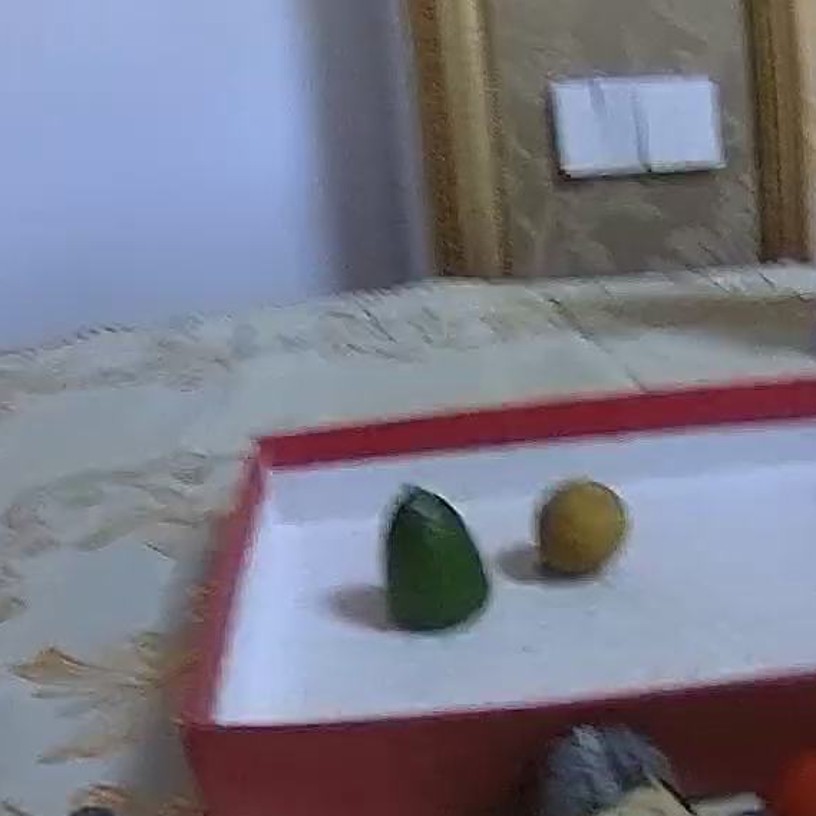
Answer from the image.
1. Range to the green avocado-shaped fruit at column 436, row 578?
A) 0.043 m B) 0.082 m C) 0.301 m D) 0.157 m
C)
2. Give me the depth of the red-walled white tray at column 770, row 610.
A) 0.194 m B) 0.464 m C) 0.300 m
C)
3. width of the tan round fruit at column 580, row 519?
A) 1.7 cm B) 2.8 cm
B)
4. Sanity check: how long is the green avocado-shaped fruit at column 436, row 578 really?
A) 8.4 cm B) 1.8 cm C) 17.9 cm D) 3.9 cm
D)
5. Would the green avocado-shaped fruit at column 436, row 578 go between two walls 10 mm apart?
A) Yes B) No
B)
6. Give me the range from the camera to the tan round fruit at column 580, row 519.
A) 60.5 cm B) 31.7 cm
B)
